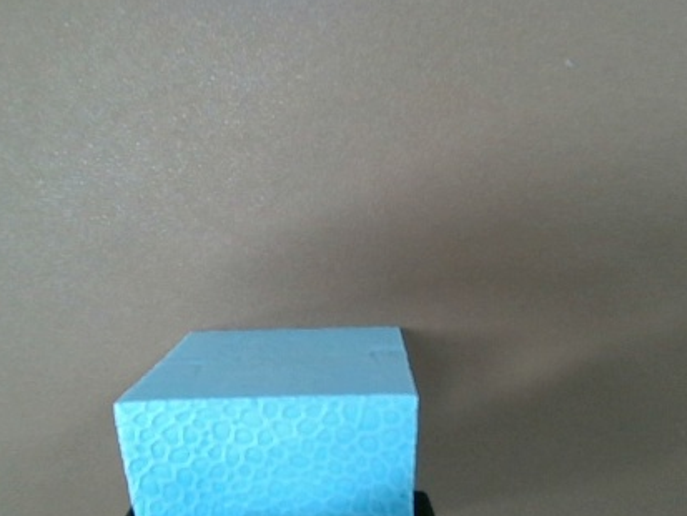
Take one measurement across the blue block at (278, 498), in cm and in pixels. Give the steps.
True span ≈ 5.7 cm
Endpoints: (132, 500), (412, 497)
Span in the image = √((412 − 132)² + (500 − 497)²) = 280 px
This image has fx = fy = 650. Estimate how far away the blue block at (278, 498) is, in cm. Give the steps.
Depth = focal length × true span ÷ span in the image = 650 × 5.7 ÷ 280 = 13.2 cm
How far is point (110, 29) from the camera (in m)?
0.174
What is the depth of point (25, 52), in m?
0.176
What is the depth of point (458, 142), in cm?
17.5
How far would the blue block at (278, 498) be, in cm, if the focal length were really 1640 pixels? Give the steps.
Depth = focal length × true span ÷ span in the image = 1640 × 5.7 ÷ 280 = 33.4 cm
